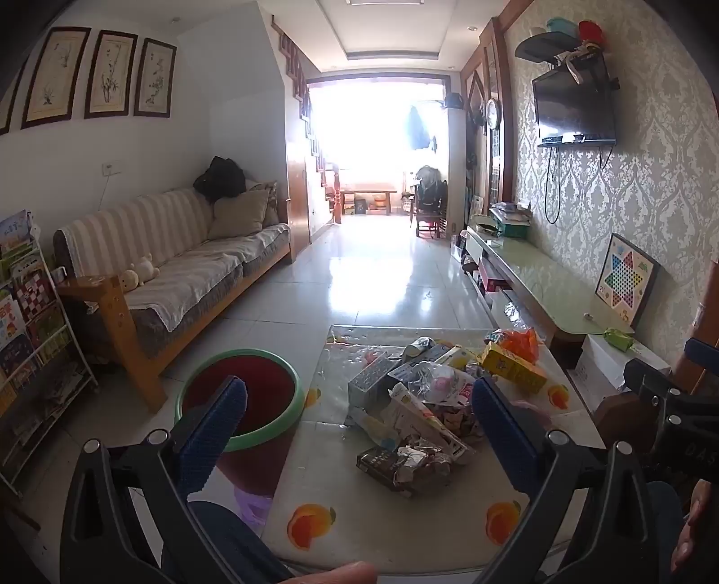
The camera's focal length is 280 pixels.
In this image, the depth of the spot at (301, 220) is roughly 2.67 metres.
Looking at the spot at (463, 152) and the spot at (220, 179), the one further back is the spot at (463, 152).
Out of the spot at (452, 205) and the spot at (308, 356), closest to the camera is the spot at (308, 356).
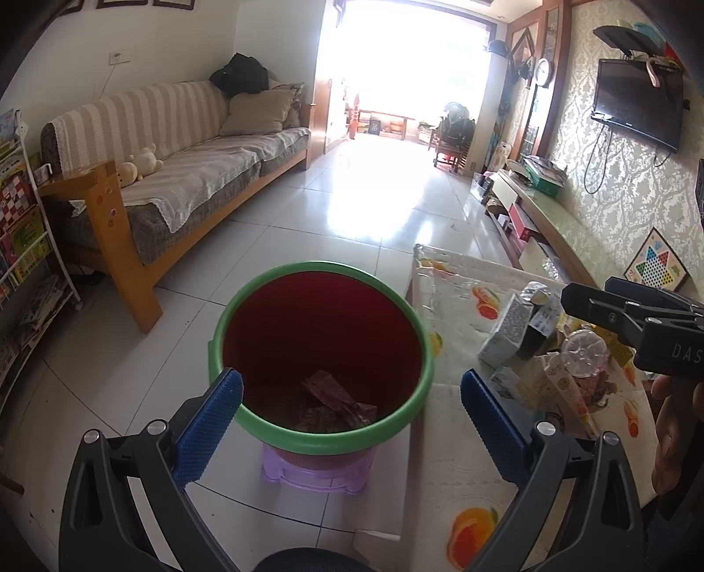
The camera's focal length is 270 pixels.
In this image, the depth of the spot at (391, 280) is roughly 1.12 metres.
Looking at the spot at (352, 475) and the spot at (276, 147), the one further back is the spot at (276, 147).
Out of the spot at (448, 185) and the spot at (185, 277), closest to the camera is the spot at (185, 277).
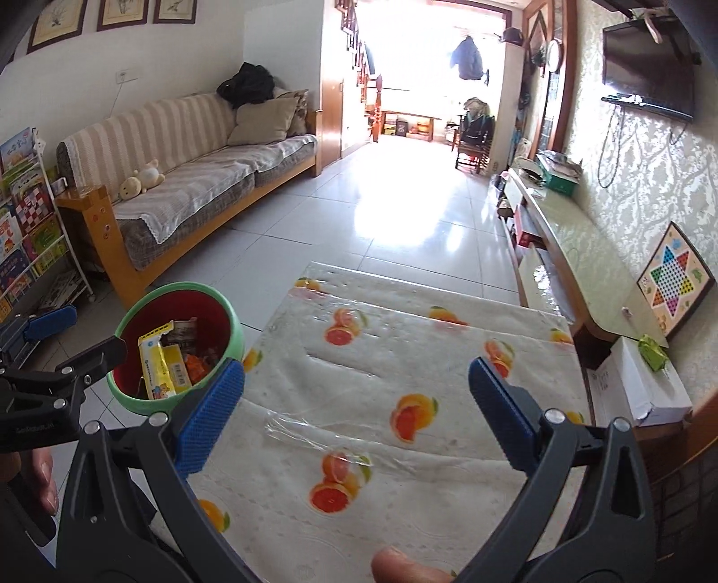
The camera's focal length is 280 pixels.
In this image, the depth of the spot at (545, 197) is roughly 1.16 metres.
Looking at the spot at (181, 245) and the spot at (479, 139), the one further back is the spot at (479, 139).
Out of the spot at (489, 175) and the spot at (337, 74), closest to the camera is the spot at (337, 74).
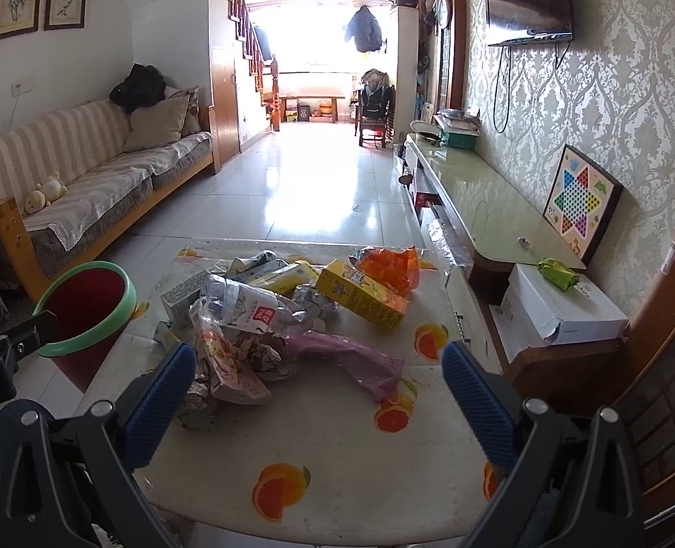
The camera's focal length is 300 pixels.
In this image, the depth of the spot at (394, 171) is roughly 2.40 metres.
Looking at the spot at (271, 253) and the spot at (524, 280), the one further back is the spot at (524, 280).
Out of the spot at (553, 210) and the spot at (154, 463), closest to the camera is the spot at (154, 463).
